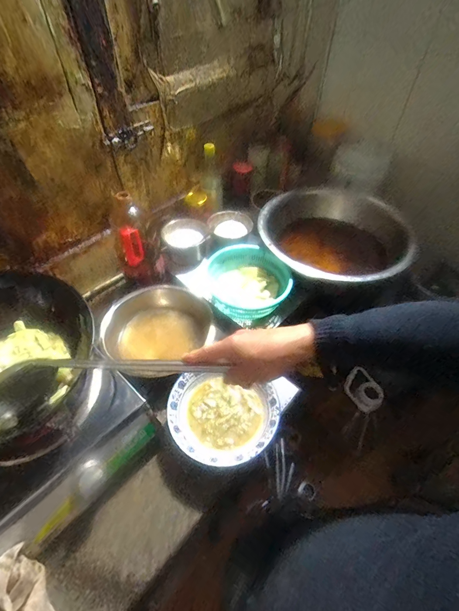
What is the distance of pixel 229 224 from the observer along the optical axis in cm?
103.0

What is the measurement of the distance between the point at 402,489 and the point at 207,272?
659 millimetres

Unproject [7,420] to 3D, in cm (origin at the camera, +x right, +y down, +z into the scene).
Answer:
(-36.2, 18.8, 53.1)

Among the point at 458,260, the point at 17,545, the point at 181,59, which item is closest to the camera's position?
the point at 17,545

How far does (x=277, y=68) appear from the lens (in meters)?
1.02

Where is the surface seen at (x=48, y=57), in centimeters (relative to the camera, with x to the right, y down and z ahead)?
(-32.1, -43.9, 57.5)

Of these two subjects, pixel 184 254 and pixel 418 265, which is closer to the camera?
pixel 184 254

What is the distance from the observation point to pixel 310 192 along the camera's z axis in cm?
112.2

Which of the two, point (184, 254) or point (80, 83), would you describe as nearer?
point (80, 83)

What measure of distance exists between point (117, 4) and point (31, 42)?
0.618 feet

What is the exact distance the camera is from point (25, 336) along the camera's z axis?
65.0 cm

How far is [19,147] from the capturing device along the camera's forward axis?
623 millimetres

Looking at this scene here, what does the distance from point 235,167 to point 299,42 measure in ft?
1.31

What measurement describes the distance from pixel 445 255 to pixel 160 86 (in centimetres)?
101.3

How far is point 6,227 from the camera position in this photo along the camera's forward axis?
0.68 meters

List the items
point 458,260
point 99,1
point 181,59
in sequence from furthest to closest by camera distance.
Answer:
point 458,260 → point 181,59 → point 99,1

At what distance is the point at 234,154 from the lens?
3.672ft

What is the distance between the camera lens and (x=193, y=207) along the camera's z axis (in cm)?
99.1

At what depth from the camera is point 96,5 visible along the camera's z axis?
0.59m

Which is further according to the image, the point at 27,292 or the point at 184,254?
the point at 184,254

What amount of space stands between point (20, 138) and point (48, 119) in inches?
2.55

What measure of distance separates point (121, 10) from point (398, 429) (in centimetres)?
90.1

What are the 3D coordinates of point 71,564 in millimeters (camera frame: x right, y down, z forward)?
(-263, 432, 542)
